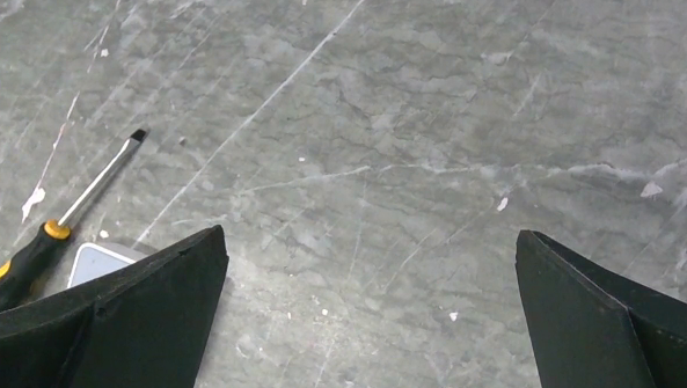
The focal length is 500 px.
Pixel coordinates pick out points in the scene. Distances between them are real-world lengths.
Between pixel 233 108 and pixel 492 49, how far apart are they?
0.18 m

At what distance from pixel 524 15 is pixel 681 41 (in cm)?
8.3

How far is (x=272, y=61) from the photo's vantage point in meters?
0.34

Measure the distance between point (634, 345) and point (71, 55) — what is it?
46.1 cm

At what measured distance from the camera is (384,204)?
0.30 m

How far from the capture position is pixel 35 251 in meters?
0.39

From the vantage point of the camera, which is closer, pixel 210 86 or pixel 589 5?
pixel 589 5

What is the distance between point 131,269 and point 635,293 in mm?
102

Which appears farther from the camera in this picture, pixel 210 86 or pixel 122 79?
pixel 122 79

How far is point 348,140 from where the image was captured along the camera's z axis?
314 mm

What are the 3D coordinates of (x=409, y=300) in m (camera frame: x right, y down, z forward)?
(0.038, 0.061, 0.289)

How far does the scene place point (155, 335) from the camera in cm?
11.0

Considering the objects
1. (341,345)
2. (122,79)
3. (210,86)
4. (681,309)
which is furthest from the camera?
(122,79)

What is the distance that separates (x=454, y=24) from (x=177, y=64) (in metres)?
0.21

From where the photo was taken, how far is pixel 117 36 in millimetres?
406

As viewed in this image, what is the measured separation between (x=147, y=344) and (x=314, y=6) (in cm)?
27.6

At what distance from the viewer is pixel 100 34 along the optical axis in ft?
1.36

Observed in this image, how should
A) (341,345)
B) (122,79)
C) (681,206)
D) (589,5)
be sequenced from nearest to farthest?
(681,206)
(589,5)
(341,345)
(122,79)

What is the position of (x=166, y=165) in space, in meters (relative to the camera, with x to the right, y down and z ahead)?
(-0.126, -0.021, 0.373)

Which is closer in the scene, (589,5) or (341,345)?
(589,5)

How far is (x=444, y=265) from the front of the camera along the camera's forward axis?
282 mm

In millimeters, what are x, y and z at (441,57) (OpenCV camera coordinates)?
(59, -82, 293)

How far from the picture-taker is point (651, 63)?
246mm
